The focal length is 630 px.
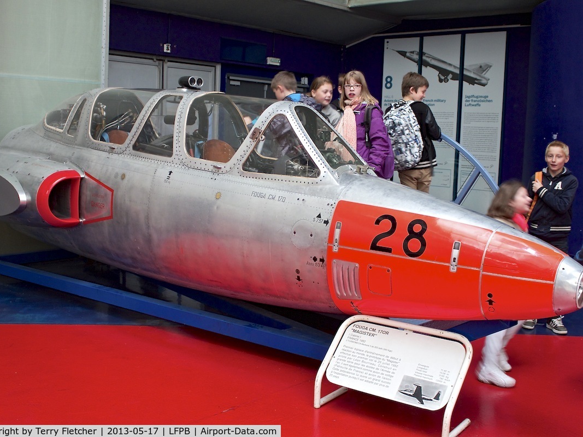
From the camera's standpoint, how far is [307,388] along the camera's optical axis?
4444 mm

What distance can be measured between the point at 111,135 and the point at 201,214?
170 centimetres

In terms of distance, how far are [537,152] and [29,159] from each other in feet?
20.9

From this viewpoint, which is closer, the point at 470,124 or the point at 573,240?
the point at 573,240

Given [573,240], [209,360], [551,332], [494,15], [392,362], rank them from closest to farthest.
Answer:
[392,362] → [209,360] → [551,332] → [573,240] → [494,15]

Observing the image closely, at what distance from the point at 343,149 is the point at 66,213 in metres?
2.77

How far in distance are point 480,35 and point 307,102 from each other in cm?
580

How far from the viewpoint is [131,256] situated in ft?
18.3

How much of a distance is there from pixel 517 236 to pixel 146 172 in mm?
3083

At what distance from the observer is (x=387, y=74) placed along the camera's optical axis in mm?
11692

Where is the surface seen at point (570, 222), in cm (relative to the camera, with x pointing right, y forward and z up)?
(260, 591, -4)

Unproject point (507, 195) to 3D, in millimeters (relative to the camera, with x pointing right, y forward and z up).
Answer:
(1537, 4487, 161)

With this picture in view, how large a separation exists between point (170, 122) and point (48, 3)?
3294mm

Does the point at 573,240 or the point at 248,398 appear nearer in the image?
the point at 248,398

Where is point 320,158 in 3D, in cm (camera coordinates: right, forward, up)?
(21, 461, 44)

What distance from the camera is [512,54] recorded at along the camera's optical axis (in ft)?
33.9

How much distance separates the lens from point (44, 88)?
25.4 ft

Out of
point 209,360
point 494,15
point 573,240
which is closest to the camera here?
point 209,360

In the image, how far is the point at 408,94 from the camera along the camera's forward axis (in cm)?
643

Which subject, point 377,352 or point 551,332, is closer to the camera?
point 377,352

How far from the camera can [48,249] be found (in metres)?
7.82

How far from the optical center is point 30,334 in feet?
17.6

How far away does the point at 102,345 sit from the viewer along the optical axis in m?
5.16
